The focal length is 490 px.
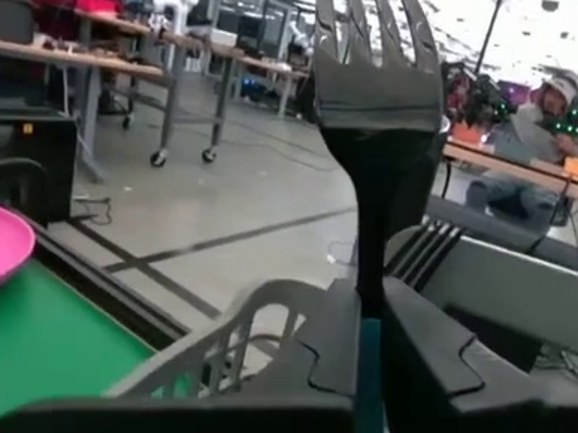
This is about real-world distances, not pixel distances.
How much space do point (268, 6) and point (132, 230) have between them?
10.824ft

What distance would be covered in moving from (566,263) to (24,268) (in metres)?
2.162

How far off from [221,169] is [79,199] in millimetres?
1450

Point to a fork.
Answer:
[378,88]

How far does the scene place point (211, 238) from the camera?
2712mm

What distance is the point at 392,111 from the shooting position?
9.1cm

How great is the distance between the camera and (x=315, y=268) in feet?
8.660

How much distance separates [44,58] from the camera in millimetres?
2644

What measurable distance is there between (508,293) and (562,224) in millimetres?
2679

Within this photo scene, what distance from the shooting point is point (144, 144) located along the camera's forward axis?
13.755 ft

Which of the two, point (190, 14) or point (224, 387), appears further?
point (190, 14)

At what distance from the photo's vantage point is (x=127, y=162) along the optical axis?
3642 millimetres

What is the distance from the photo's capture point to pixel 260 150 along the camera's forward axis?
16.589 feet

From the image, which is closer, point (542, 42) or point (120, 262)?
point (120, 262)

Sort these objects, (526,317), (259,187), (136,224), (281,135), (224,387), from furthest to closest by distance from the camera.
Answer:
(281,135), (259,187), (136,224), (224,387), (526,317)

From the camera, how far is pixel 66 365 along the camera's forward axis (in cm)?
34.3

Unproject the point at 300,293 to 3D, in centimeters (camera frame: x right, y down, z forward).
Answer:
(0.4, 2.7, 16.9)

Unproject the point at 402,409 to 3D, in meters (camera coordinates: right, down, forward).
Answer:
(0.018, 0.030, 0.075)
